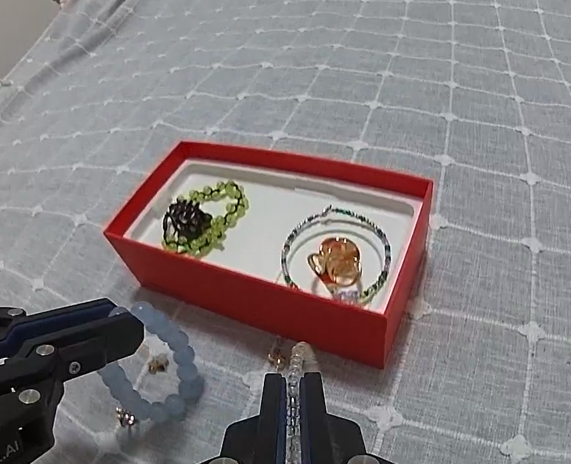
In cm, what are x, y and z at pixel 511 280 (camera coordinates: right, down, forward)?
(16.3, 3.1, 26.2)

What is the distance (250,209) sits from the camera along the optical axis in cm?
29.4

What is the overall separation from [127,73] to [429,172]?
1.811 ft

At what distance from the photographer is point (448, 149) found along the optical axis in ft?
1.202

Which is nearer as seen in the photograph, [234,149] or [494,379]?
[494,379]

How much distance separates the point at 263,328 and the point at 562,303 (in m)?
0.215

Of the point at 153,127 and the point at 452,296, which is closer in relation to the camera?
the point at 452,296

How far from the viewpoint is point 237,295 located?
9.70 inches

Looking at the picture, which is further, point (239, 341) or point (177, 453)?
point (239, 341)

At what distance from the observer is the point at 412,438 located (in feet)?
0.661

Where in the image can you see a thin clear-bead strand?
(295, 365)

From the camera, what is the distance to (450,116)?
1.330ft

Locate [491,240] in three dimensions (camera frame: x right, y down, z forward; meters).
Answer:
(0.159, 0.003, 0.290)

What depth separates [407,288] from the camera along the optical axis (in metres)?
0.250

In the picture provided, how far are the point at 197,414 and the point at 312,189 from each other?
0.568ft

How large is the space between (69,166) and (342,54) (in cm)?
39.4

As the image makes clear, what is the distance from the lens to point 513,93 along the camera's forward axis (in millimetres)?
425

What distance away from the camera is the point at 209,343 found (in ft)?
0.881
